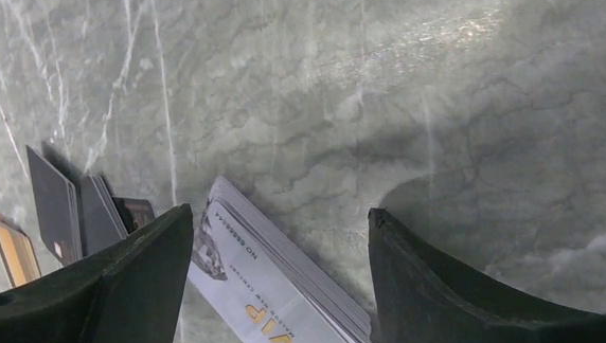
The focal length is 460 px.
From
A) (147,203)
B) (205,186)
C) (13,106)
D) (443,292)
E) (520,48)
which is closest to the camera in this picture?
(443,292)

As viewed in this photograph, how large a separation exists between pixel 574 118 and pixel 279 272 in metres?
0.111

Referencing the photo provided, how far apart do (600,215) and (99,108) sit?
227mm

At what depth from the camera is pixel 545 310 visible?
7.0 centimetres

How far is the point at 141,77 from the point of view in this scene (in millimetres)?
209

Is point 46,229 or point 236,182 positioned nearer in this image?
point 236,182

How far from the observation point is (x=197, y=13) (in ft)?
0.565

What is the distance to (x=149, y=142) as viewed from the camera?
0.223 metres

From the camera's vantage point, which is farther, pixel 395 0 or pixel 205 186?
pixel 205 186

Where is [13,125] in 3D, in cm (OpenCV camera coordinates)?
(-21.0, -3.3, 32.6)

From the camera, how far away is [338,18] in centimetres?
13.7

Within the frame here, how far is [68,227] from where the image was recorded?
0.299 metres

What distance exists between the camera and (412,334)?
92 mm

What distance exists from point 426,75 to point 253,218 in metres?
0.091

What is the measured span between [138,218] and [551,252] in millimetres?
205

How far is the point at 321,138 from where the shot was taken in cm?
15.6

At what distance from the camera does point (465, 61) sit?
0.119 metres

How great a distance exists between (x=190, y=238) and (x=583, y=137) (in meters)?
0.114

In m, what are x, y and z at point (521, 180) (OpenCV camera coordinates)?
(0.057, 0.002, 0.121)

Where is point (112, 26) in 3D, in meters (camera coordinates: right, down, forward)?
(-0.089, -0.067, 0.210)

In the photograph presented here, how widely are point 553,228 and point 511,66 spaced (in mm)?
43

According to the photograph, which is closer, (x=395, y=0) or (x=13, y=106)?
(x=395, y=0)

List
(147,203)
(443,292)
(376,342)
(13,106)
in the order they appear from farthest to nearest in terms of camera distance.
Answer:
(13,106)
(147,203)
(376,342)
(443,292)
